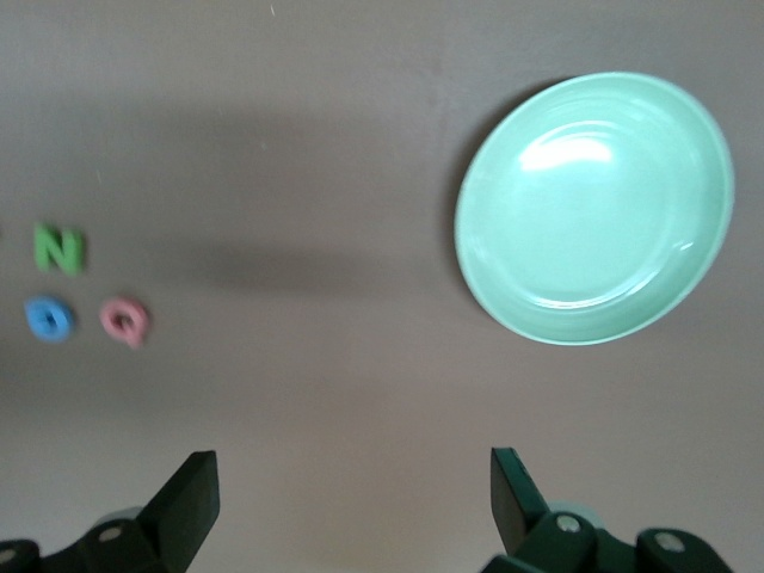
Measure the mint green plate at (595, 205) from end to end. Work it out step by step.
Real span ≈ 20.0 cm
Edge pixels: (489, 313), (699, 103)
Span in the image = √((699 − 489)² + (313 − 103)²) = 297 px
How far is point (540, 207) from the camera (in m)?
0.343
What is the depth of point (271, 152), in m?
0.333
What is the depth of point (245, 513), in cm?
43.9
